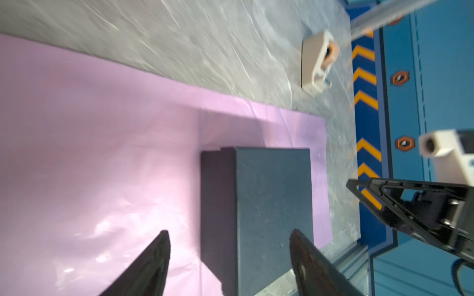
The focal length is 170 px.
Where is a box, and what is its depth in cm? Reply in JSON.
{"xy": [271, 205], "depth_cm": 17.5}
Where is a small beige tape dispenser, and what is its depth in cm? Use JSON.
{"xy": [316, 61], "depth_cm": 34.7}
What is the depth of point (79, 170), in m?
0.14
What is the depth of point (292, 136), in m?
0.34
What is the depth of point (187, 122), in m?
0.20
